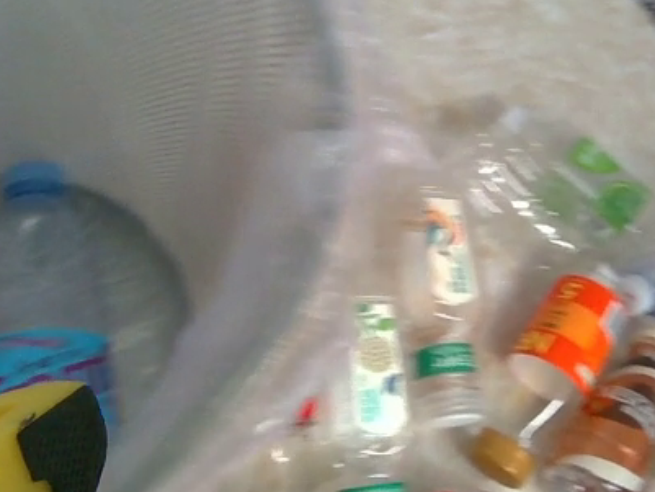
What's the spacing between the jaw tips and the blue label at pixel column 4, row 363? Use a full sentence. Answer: The distance from the fingertips to the blue label at pixel column 4, row 363 is 298 mm.
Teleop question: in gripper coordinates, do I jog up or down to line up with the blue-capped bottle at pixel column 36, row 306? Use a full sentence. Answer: In the end effector's frame, pointing straight at the blue-capped bottle at pixel column 36, row 306 requires the gripper to move down.
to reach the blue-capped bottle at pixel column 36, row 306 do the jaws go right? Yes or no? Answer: No
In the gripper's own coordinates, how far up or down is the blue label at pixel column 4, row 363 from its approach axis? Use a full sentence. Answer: In the gripper's frame, the vertical correction needed to align with the blue label at pixel column 4, row 363 is 141 mm down.
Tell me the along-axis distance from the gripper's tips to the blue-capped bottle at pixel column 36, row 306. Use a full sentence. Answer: Along the tool axis, the blue-capped bottle at pixel column 36, row 306 sits beyond the tool tip by 220 mm.
